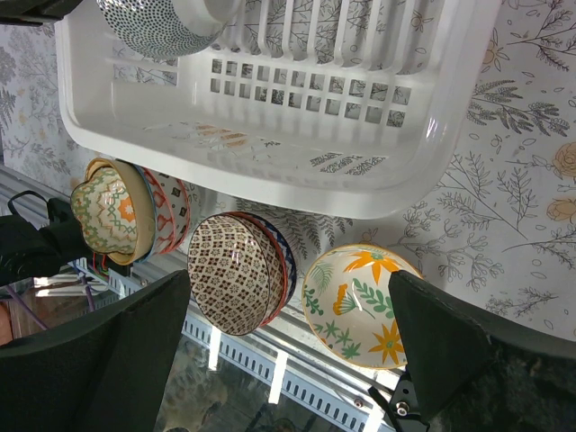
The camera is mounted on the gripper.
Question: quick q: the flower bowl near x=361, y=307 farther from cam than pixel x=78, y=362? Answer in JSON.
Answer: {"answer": true}

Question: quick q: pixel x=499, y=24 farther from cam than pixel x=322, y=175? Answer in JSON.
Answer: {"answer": true}

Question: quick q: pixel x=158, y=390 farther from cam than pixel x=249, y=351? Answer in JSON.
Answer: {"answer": false}

